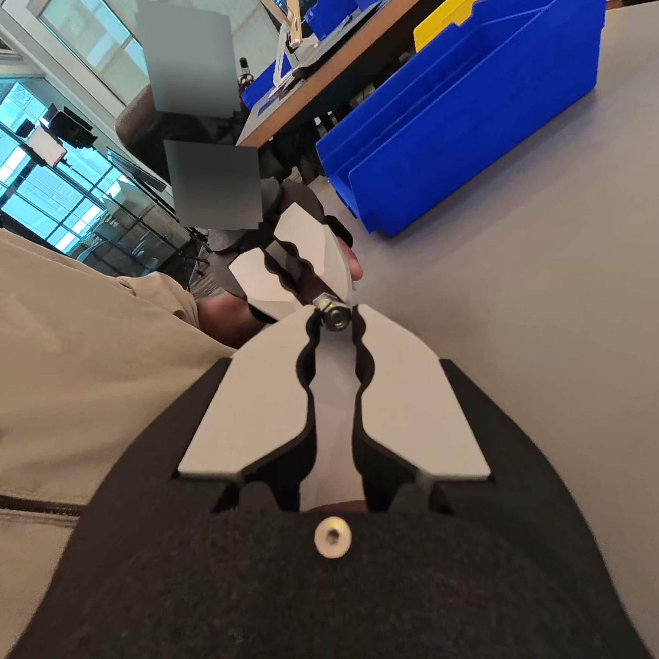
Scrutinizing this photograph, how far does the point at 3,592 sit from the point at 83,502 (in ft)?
0.170

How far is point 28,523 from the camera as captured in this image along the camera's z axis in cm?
18.7

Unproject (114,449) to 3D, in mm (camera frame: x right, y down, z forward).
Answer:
(-166, 93, 236)

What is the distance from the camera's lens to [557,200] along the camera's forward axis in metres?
0.261

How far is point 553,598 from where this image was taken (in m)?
0.042

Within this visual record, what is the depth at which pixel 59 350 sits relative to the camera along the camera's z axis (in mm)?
254

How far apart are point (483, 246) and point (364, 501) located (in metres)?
0.246

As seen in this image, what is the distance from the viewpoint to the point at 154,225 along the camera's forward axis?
4115 mm

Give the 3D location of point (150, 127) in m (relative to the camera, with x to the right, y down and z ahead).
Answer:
(-0.101, -0.115, 0.174)

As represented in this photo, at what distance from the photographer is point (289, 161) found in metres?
0.876

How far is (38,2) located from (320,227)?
5.494 metres

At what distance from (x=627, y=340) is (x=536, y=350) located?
0.149ft

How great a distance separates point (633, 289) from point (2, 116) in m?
5.629

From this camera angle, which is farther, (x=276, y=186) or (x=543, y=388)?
(x=276, y=186)

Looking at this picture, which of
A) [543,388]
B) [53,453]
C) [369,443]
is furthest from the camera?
[53,453]

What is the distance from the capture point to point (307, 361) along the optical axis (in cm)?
10.1

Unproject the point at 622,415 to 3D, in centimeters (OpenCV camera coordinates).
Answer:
(15.7, 4.6, 15.5)

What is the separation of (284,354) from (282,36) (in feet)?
4.366

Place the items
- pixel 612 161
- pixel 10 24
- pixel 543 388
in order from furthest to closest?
1. pixel 10 24
2. pixel 612 161
3. pixel 543 388

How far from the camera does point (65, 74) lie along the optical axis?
11.580ft

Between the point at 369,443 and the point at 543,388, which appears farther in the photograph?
the point at 543,388

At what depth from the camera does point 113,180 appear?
3.992 m

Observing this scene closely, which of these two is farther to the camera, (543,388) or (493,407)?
(543,388)
